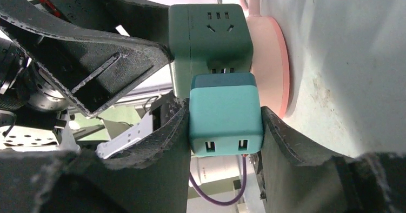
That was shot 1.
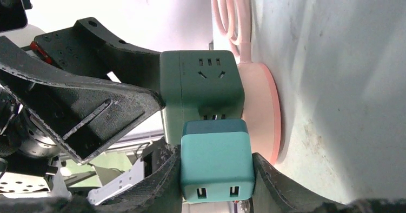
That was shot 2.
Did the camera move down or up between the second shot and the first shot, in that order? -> down
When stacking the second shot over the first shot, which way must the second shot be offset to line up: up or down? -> up
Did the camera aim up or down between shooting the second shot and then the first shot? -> down
